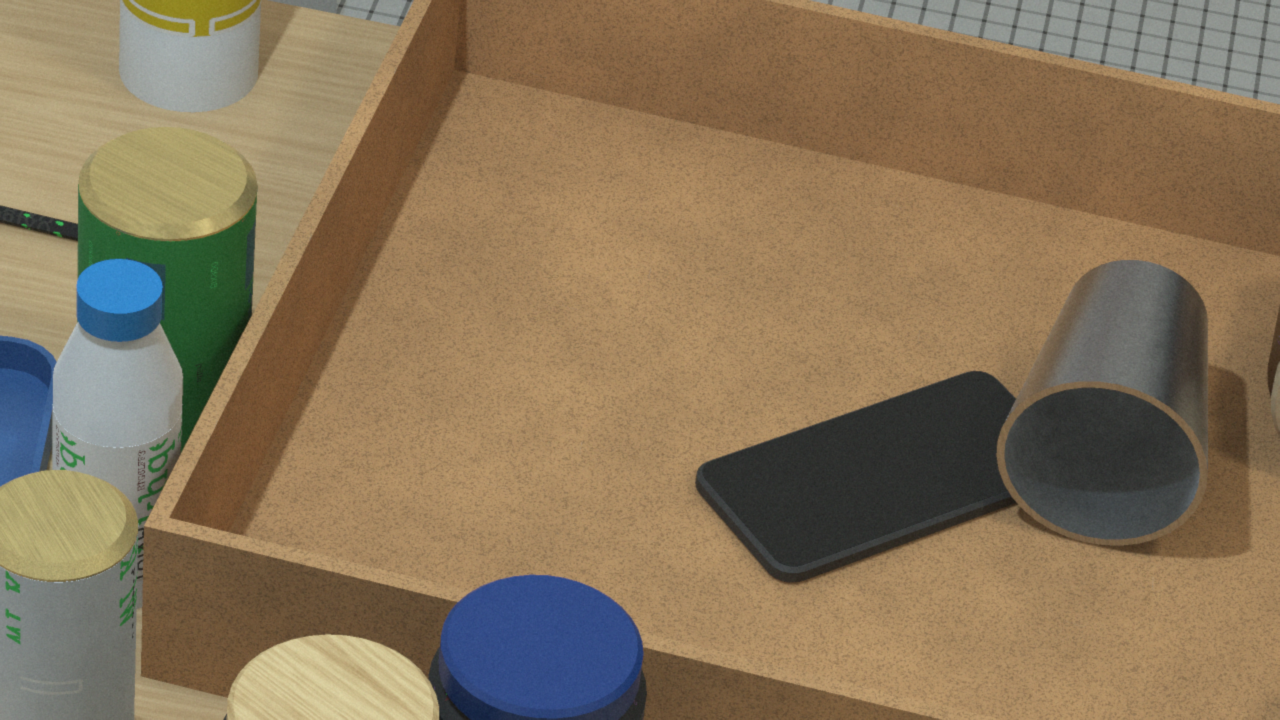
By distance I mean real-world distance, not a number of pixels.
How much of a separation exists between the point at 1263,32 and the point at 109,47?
1.573m

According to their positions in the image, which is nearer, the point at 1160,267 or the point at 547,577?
the point at 547,577

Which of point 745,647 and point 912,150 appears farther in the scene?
point 912,150

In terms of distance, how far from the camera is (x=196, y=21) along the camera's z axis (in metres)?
1.693

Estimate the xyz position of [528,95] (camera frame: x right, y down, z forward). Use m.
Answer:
(-0.048, -0.115, 1.751)

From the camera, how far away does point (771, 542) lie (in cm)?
153.7

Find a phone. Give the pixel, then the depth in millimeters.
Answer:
(865, 478), 1570 millimeters

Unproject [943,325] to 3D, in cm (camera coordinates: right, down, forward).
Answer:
(12.5, -1.4, 165.9)

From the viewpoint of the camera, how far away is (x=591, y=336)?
5.354 ft

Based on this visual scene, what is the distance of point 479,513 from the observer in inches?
60.86

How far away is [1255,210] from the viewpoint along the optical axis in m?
1.704

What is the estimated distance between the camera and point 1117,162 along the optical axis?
170.6 centimetres

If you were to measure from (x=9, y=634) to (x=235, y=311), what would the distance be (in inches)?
8.51

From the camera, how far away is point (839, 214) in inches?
67.26

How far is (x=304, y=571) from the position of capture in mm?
1413

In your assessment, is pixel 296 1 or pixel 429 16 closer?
pixel 429 16

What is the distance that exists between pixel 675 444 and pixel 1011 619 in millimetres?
154

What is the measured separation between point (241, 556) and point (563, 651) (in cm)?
16.2
